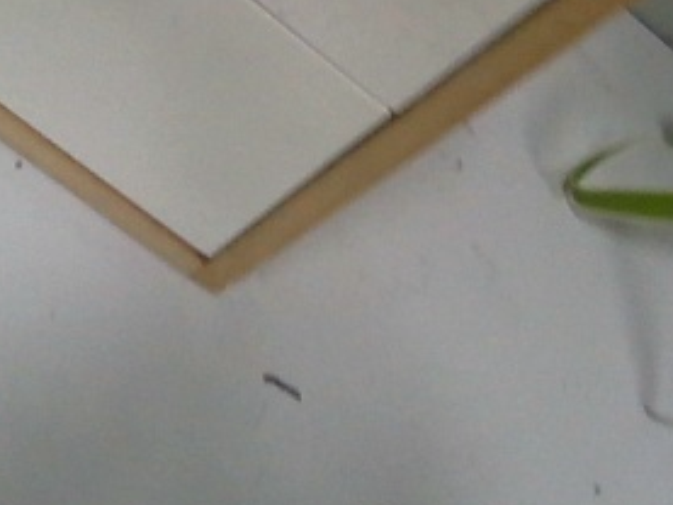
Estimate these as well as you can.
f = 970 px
From the viewpoint of this photo, the spot at [477, 49] is 21.9 cm away.
Between the spot at [411, 285] and the spot at [86, 27], the more distant from the lens is the spot at [411, 285].
The photo places the spot at [81, 362] at a depth of 30.3 cm.
As the crow flies, the spot at [149, 309] to the spot at [477, 49] is 15.5 cm.
The spot at [516, 326] has a depth from the camera of 42.6 cm.
The spot at [139, 336] lies at roughly 31.8 cm from the camera.
The spot at [516, 326] and the spot at [86, 27] sit about 24.0 cm from each other.
